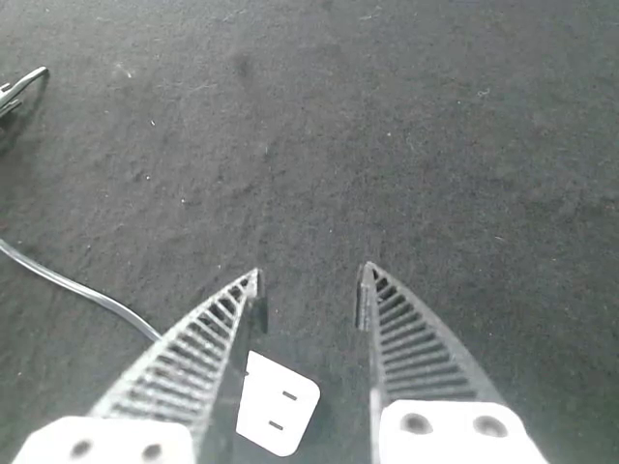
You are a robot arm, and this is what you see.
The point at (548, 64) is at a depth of 25.8 cm.
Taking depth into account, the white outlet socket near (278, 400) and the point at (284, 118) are 15.7 cm apart.
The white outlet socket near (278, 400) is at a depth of 17.8 cm.
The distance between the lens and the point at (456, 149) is 23.8 cm.
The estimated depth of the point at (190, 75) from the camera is 28.4 cm.
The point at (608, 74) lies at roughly 25.0 cm from the camera.
